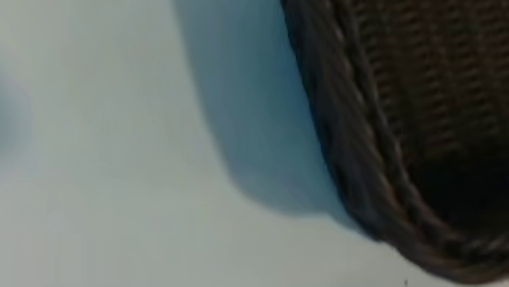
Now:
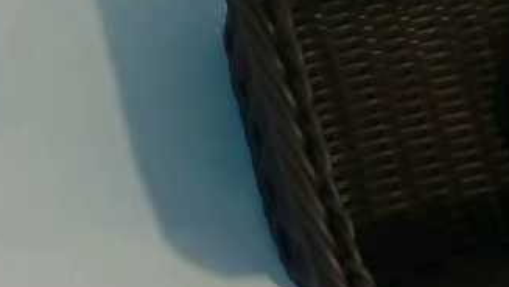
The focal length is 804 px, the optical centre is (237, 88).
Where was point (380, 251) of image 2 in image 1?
[433, 188]
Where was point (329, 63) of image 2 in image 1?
[379, 15]
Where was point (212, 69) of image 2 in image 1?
[269, 25]
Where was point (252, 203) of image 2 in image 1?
[311, 147]
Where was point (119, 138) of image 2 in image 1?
[185, 89]
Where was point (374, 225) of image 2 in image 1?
[426, 163]
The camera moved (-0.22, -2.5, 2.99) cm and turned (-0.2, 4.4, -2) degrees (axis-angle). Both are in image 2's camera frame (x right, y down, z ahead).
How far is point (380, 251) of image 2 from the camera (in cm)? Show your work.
In image 1: (433, 188)
Lens distortion: small
Corrected for the turn = (433, 188) rotated by (0.2, -4.4, 2) degrees = (365, 189)
Shift in y = 189 - 251 = -62 px
Pixels from centre = 189 - 88 = 101 px
Depth = (focal length * move down - pixels from centre * move ahead) / shift = (804 * (-2.5) - 101 * 2.99) / (-62) = (-2010 - 301.99) / (-62) = -2311.99 / (-62) = 37.3 cm
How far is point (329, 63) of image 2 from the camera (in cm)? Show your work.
In image 1: (379, 15)
Lens distortion: small
Corrected for the turn = (379, 15) rotated by (0.2, -4.4, 2) degrees = (319, 17)
Shift in y = 17 - 63 = -46 px
Pixels from centre = 17 - 88 = -71 px
Depth = (focal length * move down - pixels from centre * move ahead) / shift = (804 * (-2.5) - (-71) * 2.99) / (-46) = (-2010 - (-212.29)) / (-46) = -1797.71 / (-46) = 39.1 cm
